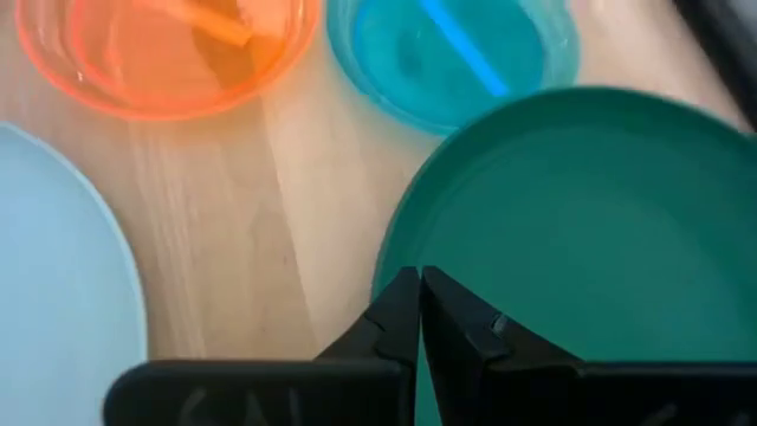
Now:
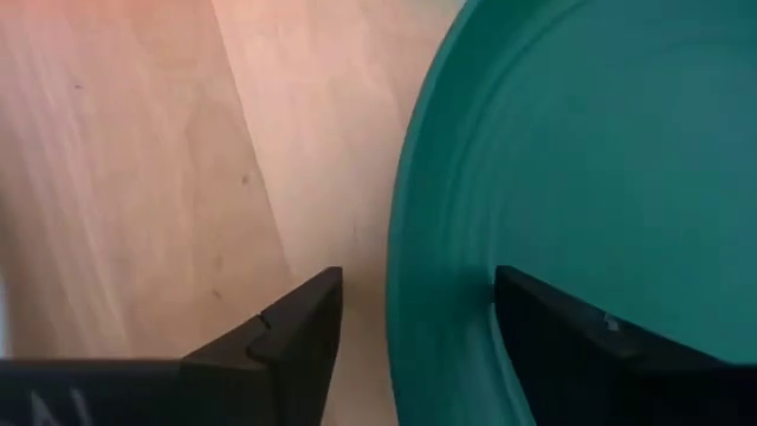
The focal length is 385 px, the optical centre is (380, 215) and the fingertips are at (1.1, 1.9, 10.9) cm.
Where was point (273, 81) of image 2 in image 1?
[306, 199]
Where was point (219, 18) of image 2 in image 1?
[275, 159]
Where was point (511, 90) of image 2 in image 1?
[449, 215]
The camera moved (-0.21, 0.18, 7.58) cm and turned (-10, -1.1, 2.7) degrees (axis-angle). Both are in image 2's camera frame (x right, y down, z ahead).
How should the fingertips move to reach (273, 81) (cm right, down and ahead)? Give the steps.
Same point in image 1: (306, 199)
Lens distortion: small
Corrected for the turn = (306, 199) rotated by (10, 1.1, -2.7) degrees = (310, 134)
Shift in y = 134 - 81 = 53 px
Pixels from centre = 134 - 215 = -81 px
Depth = (focal length * move down - pixels from centre * move ahead) / shift = (385 * 0.18 - (-81) * 7.58) / 53 = (69.3 - (-613.98)) / 53 = 683.28 / 53 = 12.9 cm
Right of the camera = (x - centre x) * depth / focal length = (273 - 380) * 12.9 / 385 = -3.6 cm
Down from the camera = (y - centre y) * depth / focal length = (81 - 215) * 12.9 / 385 = -4.5 cm
Offset = (right, down, depth) - fingertips = (-3.6, -4.5, 12.9) - (1.1, 1.9, 10.9) = (-4.7, -6.4, 2.0) cm
If I closed now, would that point be between the fingertips? no
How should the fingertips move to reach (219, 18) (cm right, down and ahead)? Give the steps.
Same point in image 1: (275, 159)
Lens distortion: small
Corrected for the turn = (275, 159) rotated by (10, 1.1, -2.7) degrees = (275, 93)
Shift in y = 93 - 18 = 75 px
Pixels from centre = 93 - 215 = -122 px
Depth = (focal length * move down - pixels from centre * move ahead) / shift = (385 * 0.18 - (-122) * 7.58) / 75 = (69.3 - (-924.76)) / 75 = 994.06 / 75 = 13.3 cm
Right of the camera = (x - centre x) * depth / focal length = (219 - 380) * 13.3 / 385 = -5.6 cm
Down from the camera = (y - centre y) * depth / focal length = (18 - 215) * 13.3 / 385 = -6.8 cm
Offset = (right, down, depth) - fingertips = (-5.6, -6.8, 13.3) - (1.1, 1.9, 10.9) = (-6.7, -8.7, 2.4) cm
If I closed now, would that point be between the fingertips? no
